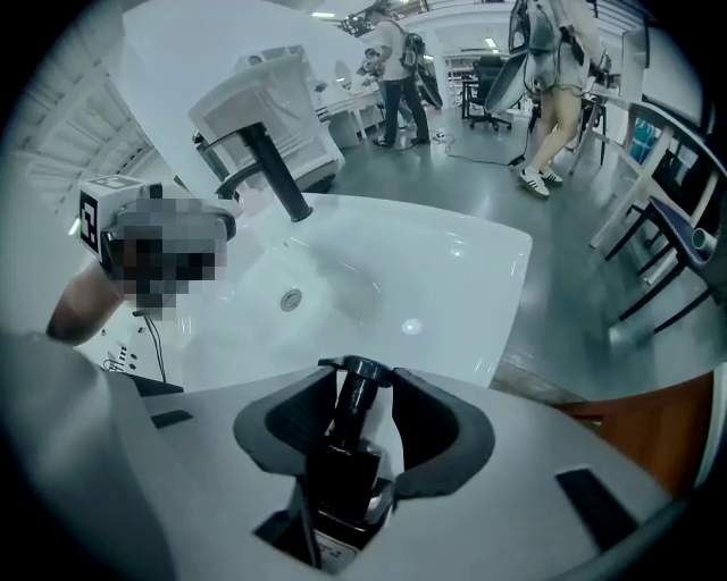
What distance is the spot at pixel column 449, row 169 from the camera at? That's 47.4 in.
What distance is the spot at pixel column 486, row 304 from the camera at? That's 5.0 in.
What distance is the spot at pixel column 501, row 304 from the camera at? That's 4.8 in.
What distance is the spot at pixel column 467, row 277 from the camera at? That's 5.7 in.
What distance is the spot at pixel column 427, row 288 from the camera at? That's 6.1 in.
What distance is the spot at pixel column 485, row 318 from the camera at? That's 4.8 in.
